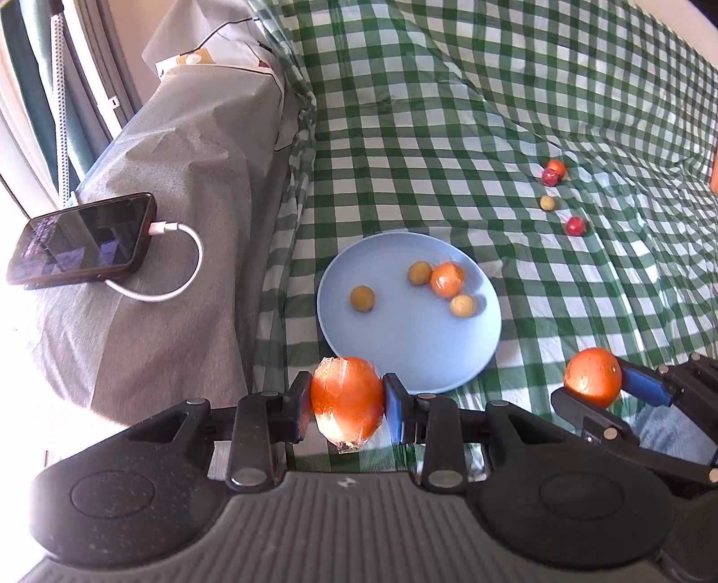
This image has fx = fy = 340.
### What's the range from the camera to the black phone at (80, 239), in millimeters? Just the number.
197

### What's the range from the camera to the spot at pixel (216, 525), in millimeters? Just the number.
44

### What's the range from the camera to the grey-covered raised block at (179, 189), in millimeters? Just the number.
261

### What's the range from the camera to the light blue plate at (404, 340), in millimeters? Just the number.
343

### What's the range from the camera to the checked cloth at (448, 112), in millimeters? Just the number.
531

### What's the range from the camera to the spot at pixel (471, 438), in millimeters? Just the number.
90

